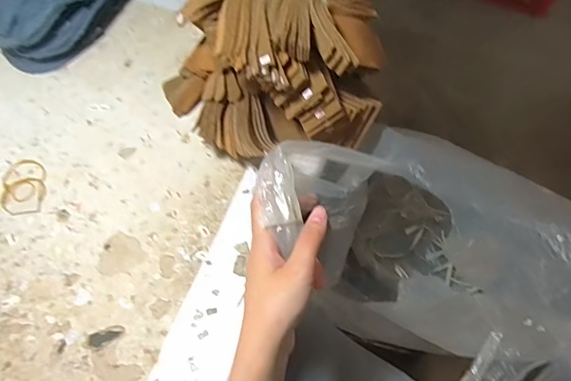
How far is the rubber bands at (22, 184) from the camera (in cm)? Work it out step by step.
Edges: (23, 159), (23, 215)
Real size: about 5.6 cm
Size in pixels = 215 - 159 = 56 px
Focal length: about 430 px
Depth = focal length * real size / size in pixels = 430 * 5.6 / 56 = 43.0 cm
